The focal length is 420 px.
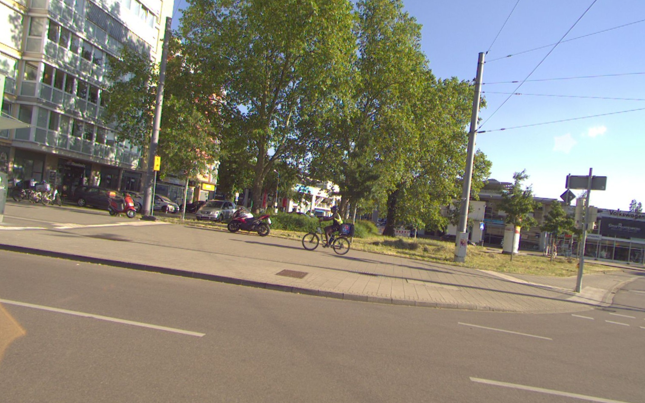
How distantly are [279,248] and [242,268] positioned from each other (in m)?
5.81

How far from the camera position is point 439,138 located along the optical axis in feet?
122

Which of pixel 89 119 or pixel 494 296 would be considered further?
pixel 89 119

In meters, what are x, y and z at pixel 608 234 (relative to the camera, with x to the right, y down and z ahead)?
(44.28, 4.94, 62.44)

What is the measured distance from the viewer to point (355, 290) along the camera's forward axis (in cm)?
886

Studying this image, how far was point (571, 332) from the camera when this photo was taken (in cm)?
759

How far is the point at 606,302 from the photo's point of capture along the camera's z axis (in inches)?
533

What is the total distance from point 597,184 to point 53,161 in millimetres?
33601

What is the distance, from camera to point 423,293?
9878 mm

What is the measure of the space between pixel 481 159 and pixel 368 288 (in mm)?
38008

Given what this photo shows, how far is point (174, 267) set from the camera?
8.96 metres

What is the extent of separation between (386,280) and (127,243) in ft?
24.5

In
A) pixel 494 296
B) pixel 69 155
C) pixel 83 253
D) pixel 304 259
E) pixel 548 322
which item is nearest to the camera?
pixel 548 322

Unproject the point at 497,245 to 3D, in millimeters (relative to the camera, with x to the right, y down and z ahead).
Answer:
(26999, 6477, 63105)

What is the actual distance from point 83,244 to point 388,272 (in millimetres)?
8587

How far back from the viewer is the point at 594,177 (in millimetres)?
15160

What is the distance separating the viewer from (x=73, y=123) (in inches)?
1213

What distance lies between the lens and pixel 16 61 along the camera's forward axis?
27.8 m

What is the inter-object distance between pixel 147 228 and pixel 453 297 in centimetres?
1252

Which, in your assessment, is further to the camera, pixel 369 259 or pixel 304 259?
pixel 369 259

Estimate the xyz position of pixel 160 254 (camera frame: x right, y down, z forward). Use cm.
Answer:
(-410, 129, 1085)

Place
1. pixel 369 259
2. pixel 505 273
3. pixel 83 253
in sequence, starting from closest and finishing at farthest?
pixel 83 253, pixel 369 259, pixel 505 273

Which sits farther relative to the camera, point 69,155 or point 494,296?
point 69,155
